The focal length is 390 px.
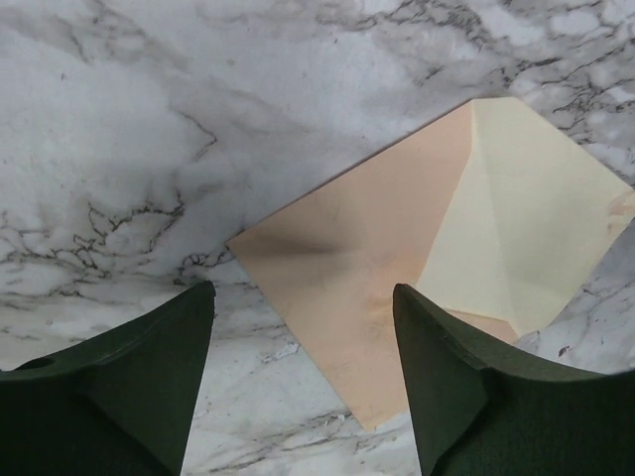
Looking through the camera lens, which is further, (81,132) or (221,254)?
(221,254)

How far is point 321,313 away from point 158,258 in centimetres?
7.8

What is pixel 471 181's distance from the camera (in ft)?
0.572

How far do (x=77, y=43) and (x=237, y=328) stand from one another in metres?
0.120

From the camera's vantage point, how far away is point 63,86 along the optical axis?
113mm

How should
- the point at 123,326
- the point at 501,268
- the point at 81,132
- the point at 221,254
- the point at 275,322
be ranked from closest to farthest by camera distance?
the point at 123,326, the point at 81,132, the point at 221,254, the point at 275,322, the point at 501,268

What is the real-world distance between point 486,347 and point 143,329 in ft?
0.266

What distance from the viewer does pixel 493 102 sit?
0.159 m

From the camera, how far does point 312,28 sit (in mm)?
125

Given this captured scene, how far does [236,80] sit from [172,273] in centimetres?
7.6

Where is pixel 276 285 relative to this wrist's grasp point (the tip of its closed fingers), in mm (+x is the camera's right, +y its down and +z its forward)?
(-13, 0, 20)

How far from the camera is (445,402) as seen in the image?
3.41 inches

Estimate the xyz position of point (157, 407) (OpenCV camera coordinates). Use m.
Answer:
(-0.041, 0.041, 0.096)

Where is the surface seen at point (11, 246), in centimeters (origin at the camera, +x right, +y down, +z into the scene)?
(-10.4, 0.1, 12.9)

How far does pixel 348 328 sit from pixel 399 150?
0.299 feet

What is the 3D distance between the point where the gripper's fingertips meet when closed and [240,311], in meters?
0.037

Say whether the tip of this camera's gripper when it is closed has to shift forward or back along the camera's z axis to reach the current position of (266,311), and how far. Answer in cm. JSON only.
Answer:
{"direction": "forward", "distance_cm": 2.5}

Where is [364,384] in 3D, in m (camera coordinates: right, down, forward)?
(0.025, 0.080, 0.220)

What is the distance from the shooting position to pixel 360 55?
0.134m

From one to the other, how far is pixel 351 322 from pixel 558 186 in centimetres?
12.1

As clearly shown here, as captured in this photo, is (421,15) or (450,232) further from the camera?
(450,232)

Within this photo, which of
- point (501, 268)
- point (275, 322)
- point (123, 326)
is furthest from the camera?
point (501, 268)

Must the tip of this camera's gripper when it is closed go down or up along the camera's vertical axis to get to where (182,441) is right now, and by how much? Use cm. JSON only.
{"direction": "down", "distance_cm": 4.0}

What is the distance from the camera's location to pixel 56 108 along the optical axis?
0.115 m

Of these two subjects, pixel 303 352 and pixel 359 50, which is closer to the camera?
pixel 359 50

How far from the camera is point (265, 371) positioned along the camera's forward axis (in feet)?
0.630

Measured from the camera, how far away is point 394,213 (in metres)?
0.170
